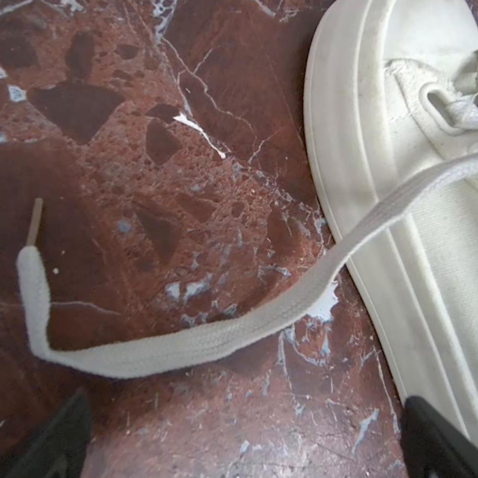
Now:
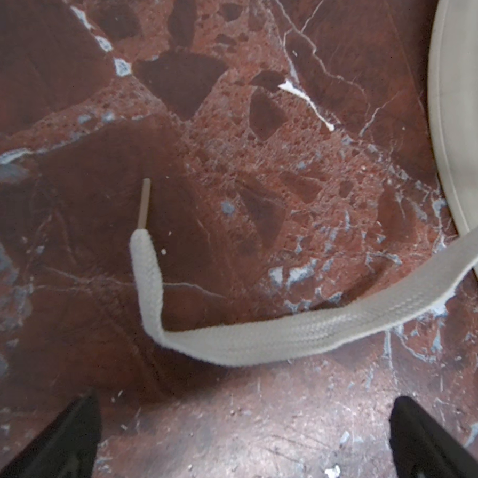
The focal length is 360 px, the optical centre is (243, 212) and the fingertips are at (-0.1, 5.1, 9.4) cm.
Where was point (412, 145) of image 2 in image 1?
[294, 172]
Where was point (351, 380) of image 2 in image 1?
[248, 389]
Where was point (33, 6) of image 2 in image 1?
out of view
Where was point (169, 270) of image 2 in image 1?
[62, 288]
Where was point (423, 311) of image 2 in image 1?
[309, 316]
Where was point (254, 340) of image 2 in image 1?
[149, 352]
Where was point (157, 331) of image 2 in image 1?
[44, 348]
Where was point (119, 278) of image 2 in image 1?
[5, 300]
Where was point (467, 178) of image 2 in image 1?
[338, 198]
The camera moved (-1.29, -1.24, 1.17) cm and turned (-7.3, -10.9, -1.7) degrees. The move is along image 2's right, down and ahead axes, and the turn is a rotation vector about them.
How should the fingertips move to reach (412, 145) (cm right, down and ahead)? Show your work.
Same point in image 1: (294, 172)
Lens distortion: small
Corrected for the turn = (294, 172) rotated by (7.3, 10.9, 1.7) degrees = (371, 124)
Parallax in x = 371 - 412 = -41 px
Pixels from centre = 371 - 243 = 128 px
Depth = (focal length * move right - pixels from centre * move ahead) / parallax = (360 * (-1.29) - 128 * 1.17) / (-41) = (-464.4 - 149.76) / (-41) = -614.16 / (-41) = 15.0 cm
Right of the camera ≈ 7.0 cm
Down from the camera ≈ -2.6 cm
Offset = (right, down, depth) - fingertips = (7.0, -2.6, 15.0) - (-0.1, 5.1, 9.4) = (7.1, -7.7, 5.6) cm
Would closing now pinch that exact spot? no
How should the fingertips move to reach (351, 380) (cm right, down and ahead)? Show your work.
Same point in image 1: (248, 389)
Lens distortion: small
Corrected for the turn = (248, 389) rotated by (7.3, 10.9, 1.7) degrees = (311, 339)
Parallax in y = 339 - 380 = -41 px
Pixels from centre = 339 - 212 = 127 px
Depth = (focal length * move down - pixels from centre * move ahead) / parallax = (360 * (-1.24) - 127 * 1.17) / (-41) = (-446.4 - 148.59) / (-41) = -594.99 / (-41) = 14.5 cm
Right of the camera ≈ 4.3 cm
Down from the camera ≈ 6.3 cm
Offset = (right, down, depth) - fingertips = (4.3, 6.3, 14.5) - (-0.1, 5.1, 9.4) = (4.4, 1.2, 5.1) cm
Would closing now pinch that exact spot? no
